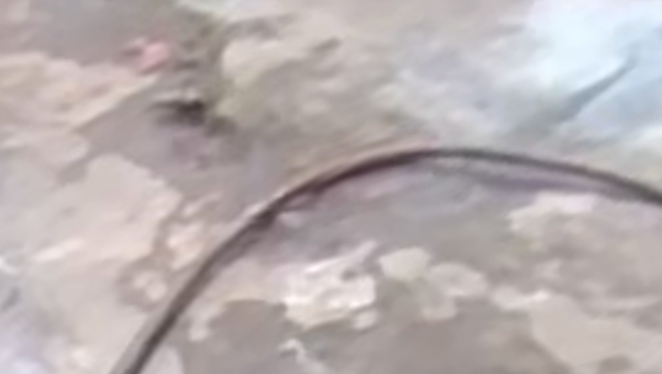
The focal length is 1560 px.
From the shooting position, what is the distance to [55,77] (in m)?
1.33

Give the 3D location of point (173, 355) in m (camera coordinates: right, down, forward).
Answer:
(-0.102, 0.110, 1.013)

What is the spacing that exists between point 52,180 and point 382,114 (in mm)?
257

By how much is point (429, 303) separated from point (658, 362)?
0.15m

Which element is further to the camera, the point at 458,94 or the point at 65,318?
the point at 458,94

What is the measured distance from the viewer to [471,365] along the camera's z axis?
100.6 cm

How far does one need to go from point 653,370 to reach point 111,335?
13.80 inches

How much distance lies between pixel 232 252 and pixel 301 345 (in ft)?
0.33

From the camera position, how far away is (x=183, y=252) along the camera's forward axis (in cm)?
110.6

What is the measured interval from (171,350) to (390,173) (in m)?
0.23

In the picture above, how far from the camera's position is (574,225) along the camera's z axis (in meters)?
1.12

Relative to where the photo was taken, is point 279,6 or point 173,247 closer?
point 173,247

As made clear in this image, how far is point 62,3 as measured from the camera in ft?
4.71

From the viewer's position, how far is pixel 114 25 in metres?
1.40

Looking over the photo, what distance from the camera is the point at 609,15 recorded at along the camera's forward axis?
1348mm

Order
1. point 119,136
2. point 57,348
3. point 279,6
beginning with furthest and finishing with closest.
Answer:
1. point 279,6
2. point 119,136
3. point 57,348

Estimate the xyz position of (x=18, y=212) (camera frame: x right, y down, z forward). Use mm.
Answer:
(-234, 19, 1158)

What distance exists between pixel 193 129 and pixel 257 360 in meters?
0.26

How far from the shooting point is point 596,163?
1.18 m

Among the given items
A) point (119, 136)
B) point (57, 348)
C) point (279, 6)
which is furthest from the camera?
point (279, 6)

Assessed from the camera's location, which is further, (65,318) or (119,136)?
(119,136)

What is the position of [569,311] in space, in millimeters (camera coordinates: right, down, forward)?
(155, 81, 1043)

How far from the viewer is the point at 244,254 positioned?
108.8 centimetres
